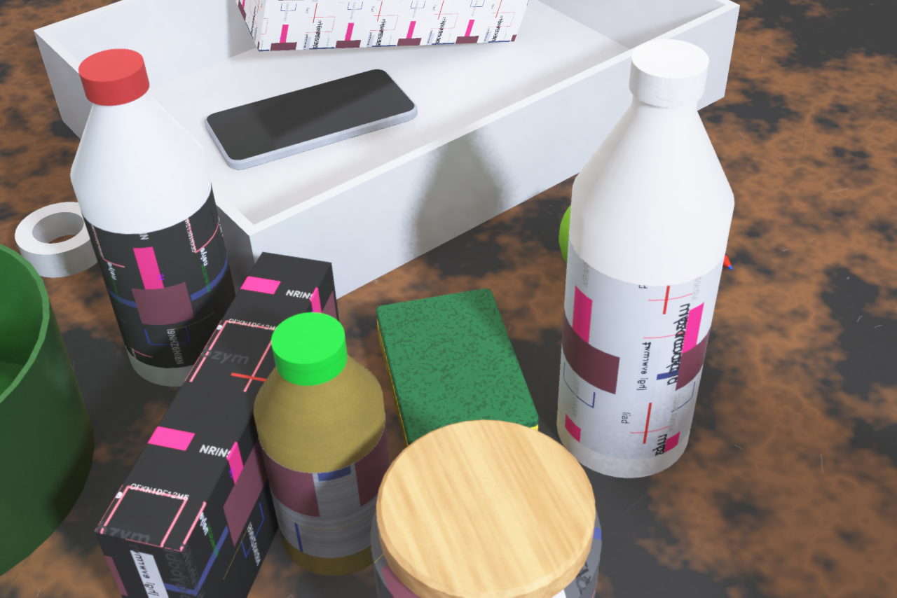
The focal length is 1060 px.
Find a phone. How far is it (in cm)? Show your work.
Position in the image: (308, 118)
Edge pixels: (215, 145), (403, 91)
Apparent size = √((403 - 215)² + (145 - 91)²) = 196 px
True size ≈ 14.6 cm
Depth = focal length × true size / apparent size = 1060 × 14.6 / 196 = 79.0 cm
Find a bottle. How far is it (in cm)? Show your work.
Position in the image: (322, 445)
Edge pixels: (261, 450), (386, 437)
Apparent size = √((386 - 261)² + (450 - 437)²) = 126 px
True size ≈ 5.4 cm
Depth = focal length × true size / apparent size = 1060 × 5.4 / 126 = 45.4 cm
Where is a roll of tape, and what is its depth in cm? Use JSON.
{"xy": [52, 228], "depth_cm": 69.2}
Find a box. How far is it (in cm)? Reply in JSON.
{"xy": [212, 454], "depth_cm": 45.0}
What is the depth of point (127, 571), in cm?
43.9
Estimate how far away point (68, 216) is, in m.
0.690
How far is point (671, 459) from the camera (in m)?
0.544
